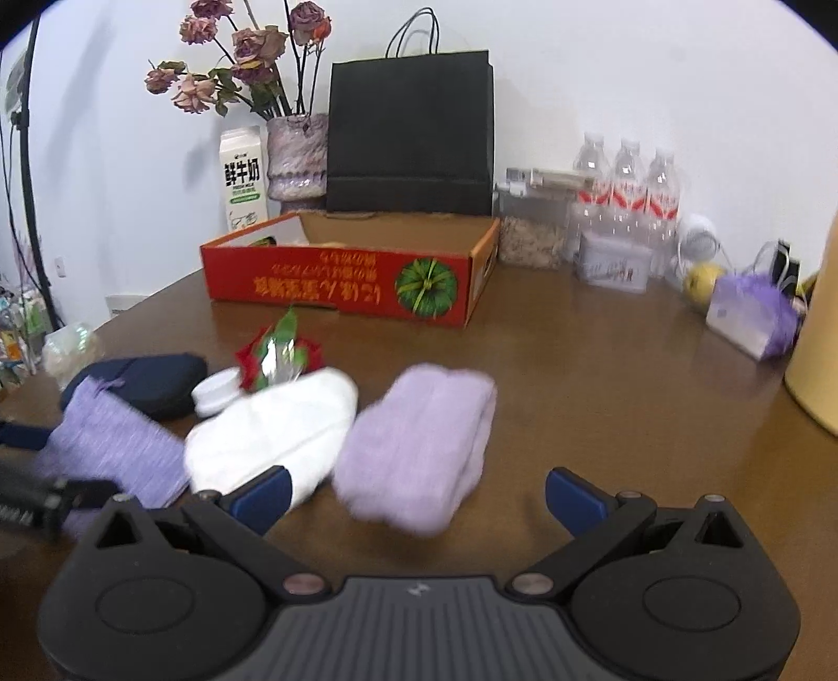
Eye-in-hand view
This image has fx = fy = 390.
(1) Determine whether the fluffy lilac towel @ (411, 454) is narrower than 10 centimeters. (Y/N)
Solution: Y
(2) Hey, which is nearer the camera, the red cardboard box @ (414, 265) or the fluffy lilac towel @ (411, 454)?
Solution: the fluffy lilac towel
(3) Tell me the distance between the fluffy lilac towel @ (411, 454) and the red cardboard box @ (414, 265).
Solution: 0.22 meters
